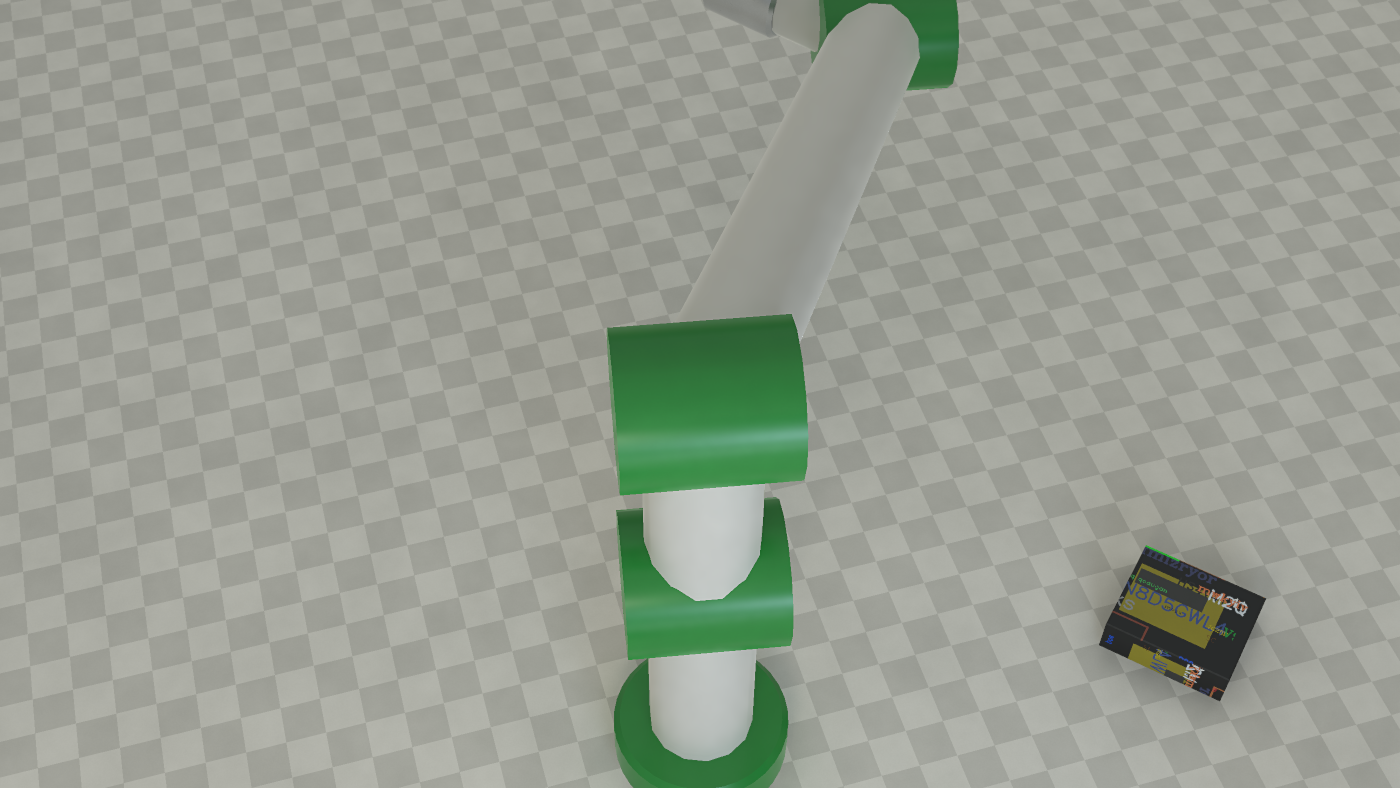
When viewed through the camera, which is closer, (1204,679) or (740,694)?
(740,694)

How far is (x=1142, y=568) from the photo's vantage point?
48.43 inches

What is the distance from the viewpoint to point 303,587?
125.0 cm

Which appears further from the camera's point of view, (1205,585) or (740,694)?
(1205,585)

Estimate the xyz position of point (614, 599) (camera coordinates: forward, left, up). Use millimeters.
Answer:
(1246, 58, -139)

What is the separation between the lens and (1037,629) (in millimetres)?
1233

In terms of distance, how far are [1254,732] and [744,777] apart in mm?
337

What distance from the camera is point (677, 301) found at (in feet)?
4.64

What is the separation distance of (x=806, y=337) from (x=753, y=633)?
43.0cm

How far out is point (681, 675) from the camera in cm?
105.5

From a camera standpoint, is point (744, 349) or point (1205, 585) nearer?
point (744, 349)

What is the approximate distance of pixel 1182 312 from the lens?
1.41 m

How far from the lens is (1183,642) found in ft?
3.92

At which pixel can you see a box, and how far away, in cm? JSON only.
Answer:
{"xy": [1182, 622], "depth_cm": 120.4}

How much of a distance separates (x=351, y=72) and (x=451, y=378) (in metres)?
0.36

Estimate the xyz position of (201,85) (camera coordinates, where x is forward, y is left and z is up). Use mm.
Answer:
(1563, 424, 263)

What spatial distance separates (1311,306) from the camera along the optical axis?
55.67 inches

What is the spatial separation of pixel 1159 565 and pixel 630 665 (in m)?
0.36
